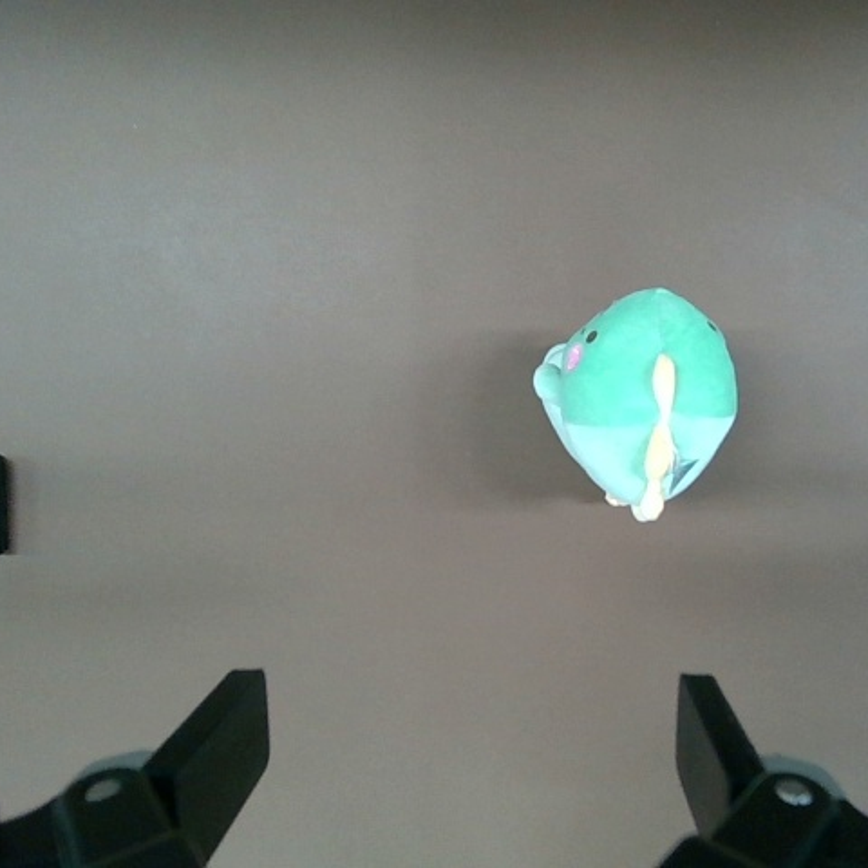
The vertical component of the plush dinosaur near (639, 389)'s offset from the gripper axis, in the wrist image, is 6.0 cm up.
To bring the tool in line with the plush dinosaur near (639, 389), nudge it right.
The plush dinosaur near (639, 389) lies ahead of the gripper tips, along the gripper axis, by 22.1 cm.
